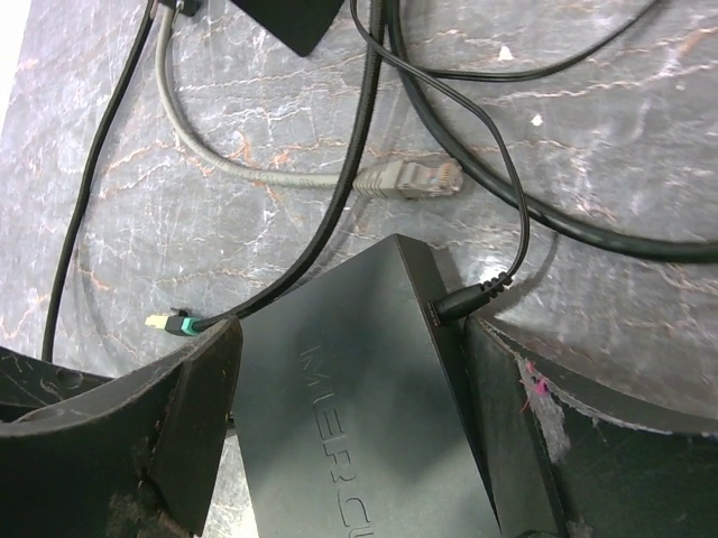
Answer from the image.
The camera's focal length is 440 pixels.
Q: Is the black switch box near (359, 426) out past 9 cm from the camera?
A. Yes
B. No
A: A
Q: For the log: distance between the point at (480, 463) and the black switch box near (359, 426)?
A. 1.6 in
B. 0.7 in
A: A
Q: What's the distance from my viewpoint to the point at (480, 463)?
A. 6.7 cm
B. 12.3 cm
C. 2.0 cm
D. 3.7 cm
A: B
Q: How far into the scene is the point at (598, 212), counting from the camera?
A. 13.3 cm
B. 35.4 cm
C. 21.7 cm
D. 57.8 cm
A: A
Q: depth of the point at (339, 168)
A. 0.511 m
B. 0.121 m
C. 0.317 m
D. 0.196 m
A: D
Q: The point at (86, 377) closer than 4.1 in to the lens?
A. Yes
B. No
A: B
